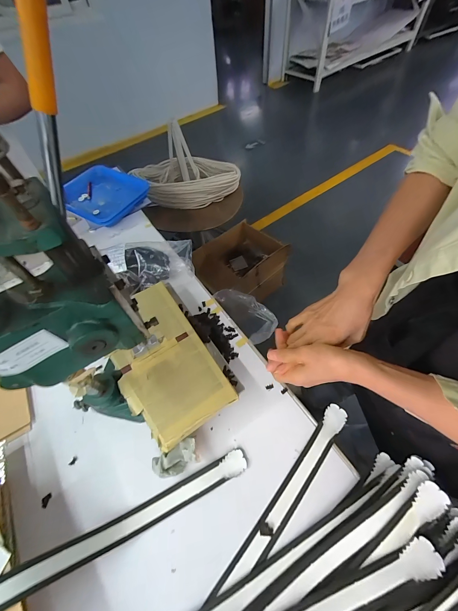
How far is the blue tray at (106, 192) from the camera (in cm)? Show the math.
Opposite edges: (64, 193), (148, 193)
True span ≈ 29.4 cm
Span in pixels = 148 - 64 = 84 px
Focal length ≈ 250 px
Depth = focal length · true span / span in pixels = 250 · 29.4 / 84 = 87.5 cm
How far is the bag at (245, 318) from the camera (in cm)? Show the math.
Opposite edges: (226, 289), (267, 339)
True span ≈ 17.1 cm
Span in pixels = √((267 - 226)² + (339 - 289)²) = 65 px
Depth = focal length · true span / span in pixels = 250 · 17.1 / 65 = 65.8 cm
